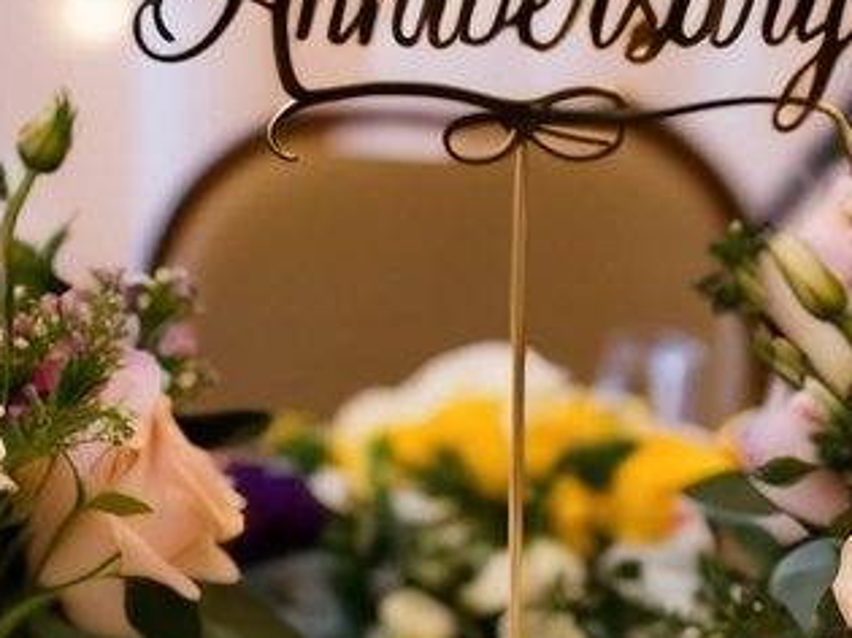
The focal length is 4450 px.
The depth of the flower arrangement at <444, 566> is 1.73 metres.
